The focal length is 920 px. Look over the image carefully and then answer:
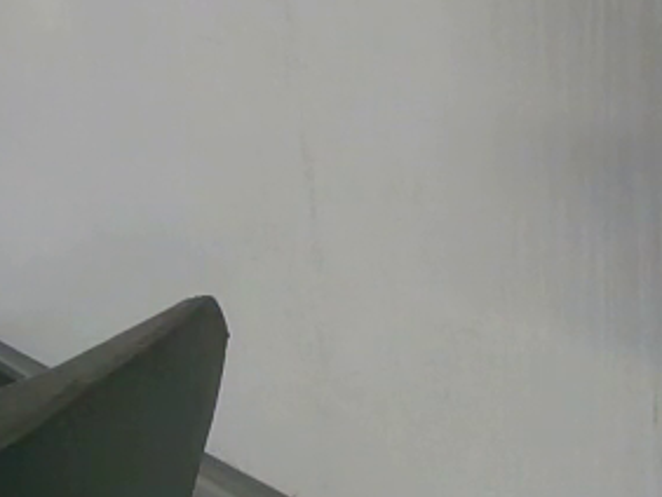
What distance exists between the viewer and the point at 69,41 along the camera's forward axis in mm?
380

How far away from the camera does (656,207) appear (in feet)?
0.654

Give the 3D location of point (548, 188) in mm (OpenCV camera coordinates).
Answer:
(54, -15, 221)

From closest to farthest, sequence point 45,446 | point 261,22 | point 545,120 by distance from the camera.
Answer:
1. point 45,446
2. point 545,120
3. point 261,22

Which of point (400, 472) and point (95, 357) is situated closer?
point (95, 357)

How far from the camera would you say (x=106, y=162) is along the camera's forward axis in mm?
388

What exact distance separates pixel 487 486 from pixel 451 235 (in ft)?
0.259

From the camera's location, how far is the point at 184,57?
32.3 cm

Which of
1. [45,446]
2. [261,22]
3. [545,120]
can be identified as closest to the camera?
[45,446]

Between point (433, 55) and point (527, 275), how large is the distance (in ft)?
0.205

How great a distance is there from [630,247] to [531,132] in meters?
0.037

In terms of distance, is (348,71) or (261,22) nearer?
(348,71)

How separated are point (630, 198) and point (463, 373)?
0.276 feet

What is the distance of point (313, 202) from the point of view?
294 mm

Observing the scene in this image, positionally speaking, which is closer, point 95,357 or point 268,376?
point 95,357

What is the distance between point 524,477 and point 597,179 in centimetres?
9.7

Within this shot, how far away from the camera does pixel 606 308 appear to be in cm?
21.9

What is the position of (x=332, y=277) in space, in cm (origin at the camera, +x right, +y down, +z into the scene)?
(0.1, 0.9, 29.8)

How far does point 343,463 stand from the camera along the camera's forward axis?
0.327 metres

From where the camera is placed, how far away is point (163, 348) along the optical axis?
12.9 cm

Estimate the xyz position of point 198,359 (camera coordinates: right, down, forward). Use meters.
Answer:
(-0.019, 0.017, 0.142)

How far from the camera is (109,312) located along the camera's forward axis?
16.87 inches
